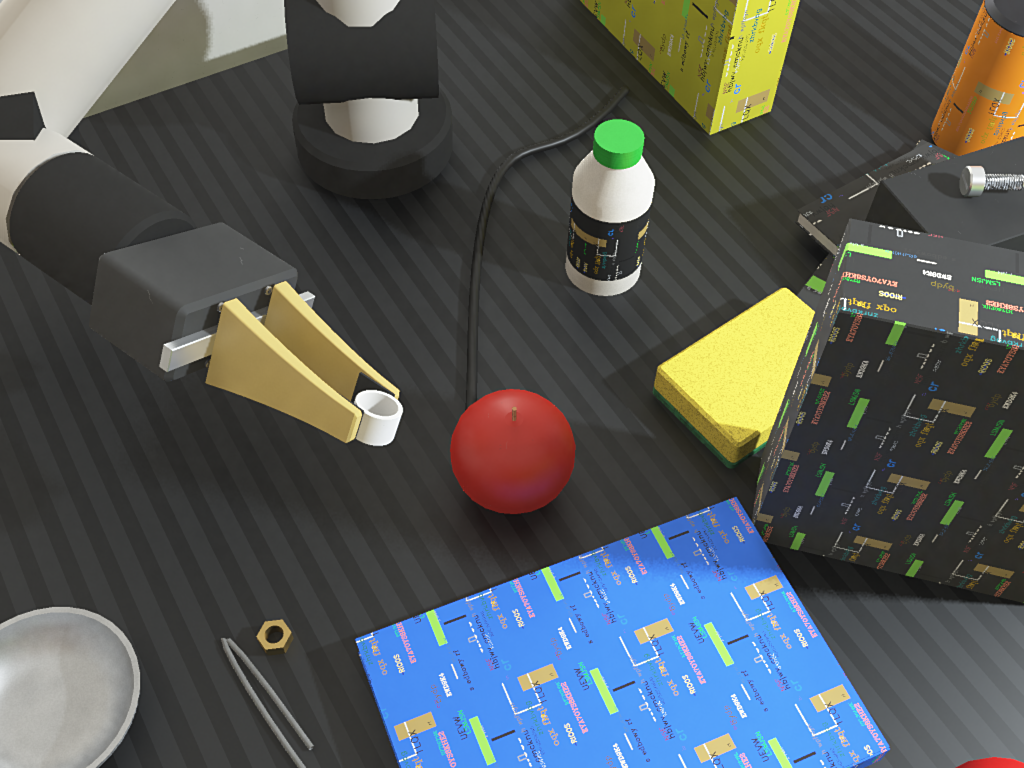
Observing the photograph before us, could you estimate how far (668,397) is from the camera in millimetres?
698

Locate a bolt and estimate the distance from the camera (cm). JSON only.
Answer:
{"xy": [983, 181], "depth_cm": 69.7}

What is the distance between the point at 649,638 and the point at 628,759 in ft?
0.215

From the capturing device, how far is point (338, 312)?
0.747 metres

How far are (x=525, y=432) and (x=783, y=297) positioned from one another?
0.216 metres

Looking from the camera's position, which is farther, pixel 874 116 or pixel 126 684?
pixel 874 116

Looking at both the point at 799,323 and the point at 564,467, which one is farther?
the point at 799,323

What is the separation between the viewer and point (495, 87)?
0.884 meters

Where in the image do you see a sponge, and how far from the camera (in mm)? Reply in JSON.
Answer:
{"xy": [737, 377], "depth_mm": 688}

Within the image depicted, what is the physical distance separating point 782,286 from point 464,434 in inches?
10.64

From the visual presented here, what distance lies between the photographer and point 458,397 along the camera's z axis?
70.9 centimetres

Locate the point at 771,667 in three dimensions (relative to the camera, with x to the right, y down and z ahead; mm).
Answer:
(135, 147, 589)

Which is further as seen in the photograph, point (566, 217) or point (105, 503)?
point (566, 217)

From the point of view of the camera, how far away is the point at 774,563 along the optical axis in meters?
0.625

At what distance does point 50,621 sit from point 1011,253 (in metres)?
0.509

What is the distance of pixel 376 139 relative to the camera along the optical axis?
79.1cm

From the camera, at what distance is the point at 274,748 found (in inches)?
22.74

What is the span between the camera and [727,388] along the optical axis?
2.242 feet

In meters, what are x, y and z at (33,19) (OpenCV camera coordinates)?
(-0.252, -0.192, 0.596)
